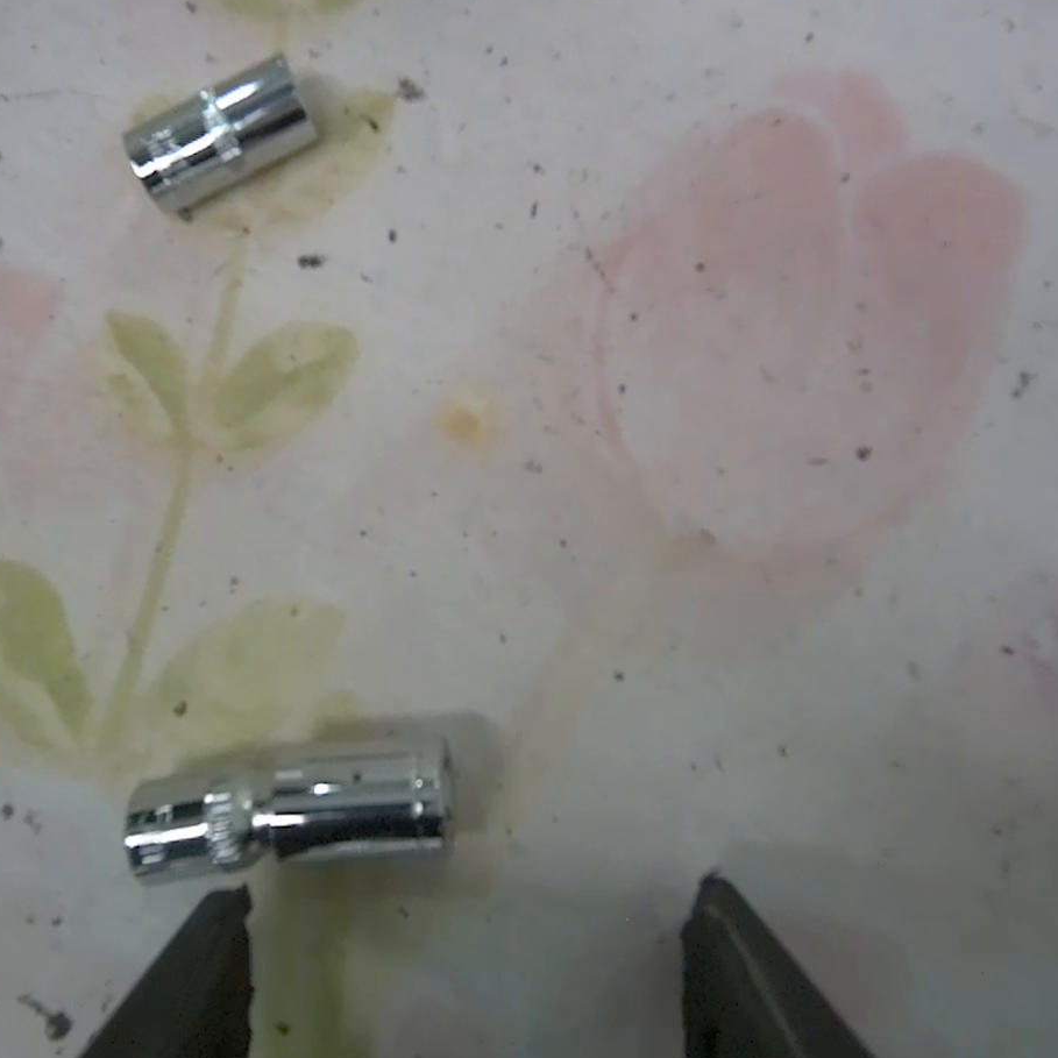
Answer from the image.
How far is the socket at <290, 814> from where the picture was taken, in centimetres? 10.1 cm.
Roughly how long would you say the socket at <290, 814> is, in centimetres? 4.4 cm.
